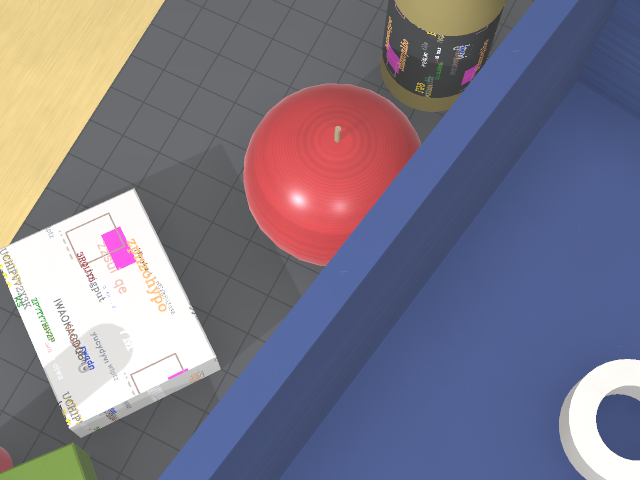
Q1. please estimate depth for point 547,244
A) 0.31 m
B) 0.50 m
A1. B)

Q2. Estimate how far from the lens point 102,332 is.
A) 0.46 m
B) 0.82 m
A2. A)

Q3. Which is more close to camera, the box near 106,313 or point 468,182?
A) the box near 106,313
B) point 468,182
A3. B)

